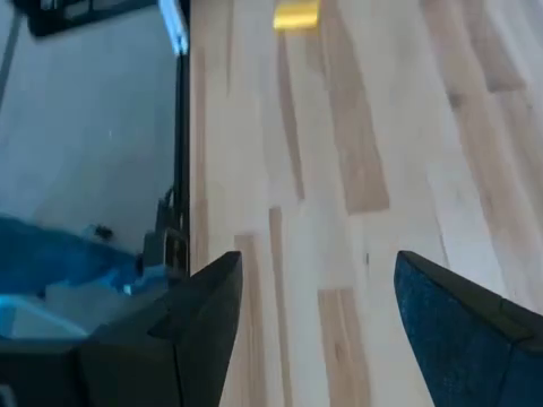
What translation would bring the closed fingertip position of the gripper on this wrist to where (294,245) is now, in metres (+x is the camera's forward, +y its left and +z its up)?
(0.293, -0.011, -0.027)

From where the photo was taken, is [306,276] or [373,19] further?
[373,19]

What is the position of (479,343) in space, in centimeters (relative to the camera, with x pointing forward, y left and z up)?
(6.5, -3.8, -2.6)

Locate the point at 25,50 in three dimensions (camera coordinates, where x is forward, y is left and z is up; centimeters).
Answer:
(150.9, 99.0, 61.8)

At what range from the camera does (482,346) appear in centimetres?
6.4

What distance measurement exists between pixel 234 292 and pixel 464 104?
408mm

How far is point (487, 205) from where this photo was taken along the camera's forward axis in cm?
36.2

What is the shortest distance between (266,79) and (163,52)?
214mm

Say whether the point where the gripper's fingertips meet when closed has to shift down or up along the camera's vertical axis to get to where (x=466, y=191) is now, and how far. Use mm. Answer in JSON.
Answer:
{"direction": "up", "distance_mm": 32}

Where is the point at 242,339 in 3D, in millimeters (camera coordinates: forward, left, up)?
(382, 30, -142)

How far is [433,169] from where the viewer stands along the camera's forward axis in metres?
0.39

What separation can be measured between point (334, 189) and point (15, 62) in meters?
1.65

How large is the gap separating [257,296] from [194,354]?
0.33 meters

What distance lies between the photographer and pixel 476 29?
0.43 m

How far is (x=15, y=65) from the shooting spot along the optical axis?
1.50 metres

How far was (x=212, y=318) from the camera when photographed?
0.08 m

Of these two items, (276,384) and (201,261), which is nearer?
(276,384)

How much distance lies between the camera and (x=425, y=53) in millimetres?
441

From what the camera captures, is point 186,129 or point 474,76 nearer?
point 474,76

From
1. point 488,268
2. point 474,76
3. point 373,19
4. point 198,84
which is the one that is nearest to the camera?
point 488,268

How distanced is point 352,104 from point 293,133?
80 millimetres

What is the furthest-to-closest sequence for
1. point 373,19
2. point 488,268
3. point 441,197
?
point 373,19, point 441,197, point 488,268

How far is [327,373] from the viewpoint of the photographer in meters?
0.35

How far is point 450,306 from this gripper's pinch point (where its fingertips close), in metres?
0.04

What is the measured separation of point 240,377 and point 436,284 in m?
0.34

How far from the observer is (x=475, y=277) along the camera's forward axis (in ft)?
1.12

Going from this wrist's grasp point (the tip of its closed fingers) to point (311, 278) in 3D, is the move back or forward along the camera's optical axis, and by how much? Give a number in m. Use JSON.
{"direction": "forward", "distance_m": 0.276}
